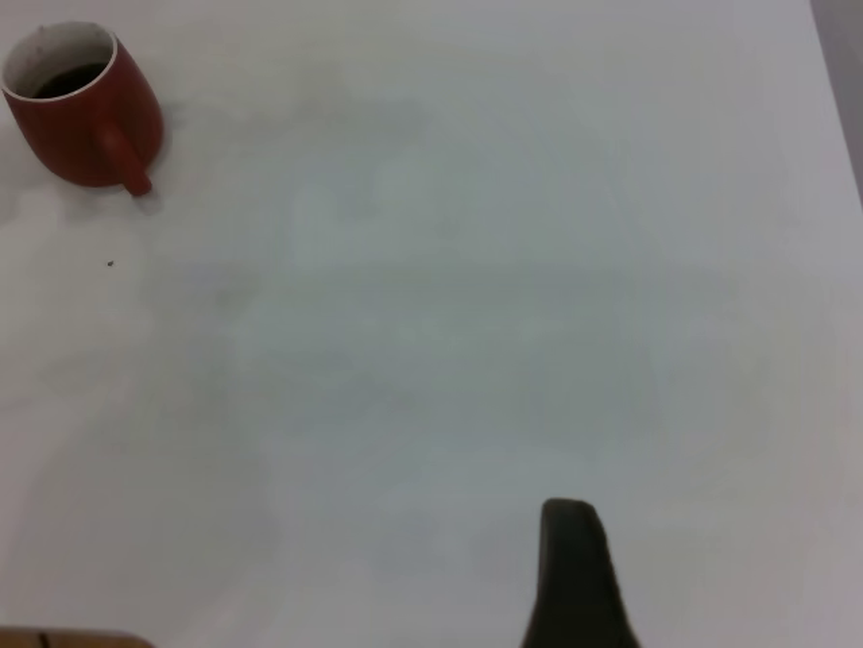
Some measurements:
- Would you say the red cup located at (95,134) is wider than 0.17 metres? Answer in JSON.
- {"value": false}
